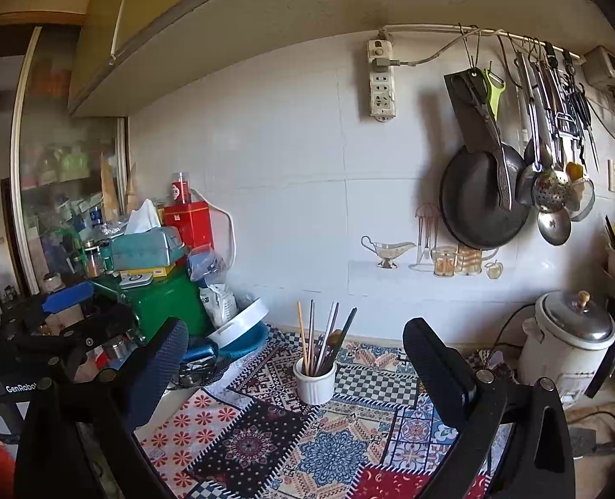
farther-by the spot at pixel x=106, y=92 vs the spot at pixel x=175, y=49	3.3 inches.
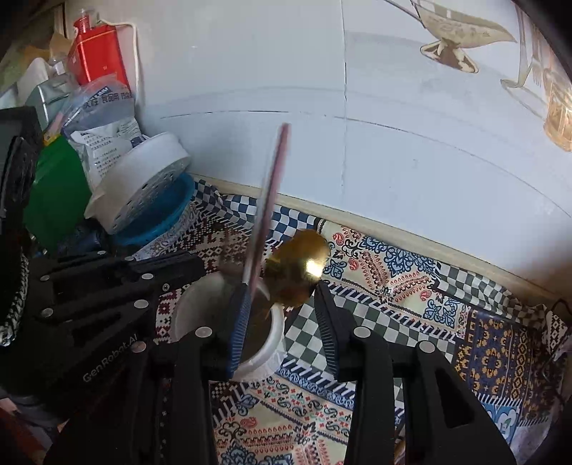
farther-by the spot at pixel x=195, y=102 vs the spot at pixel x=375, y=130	3.2 inches.
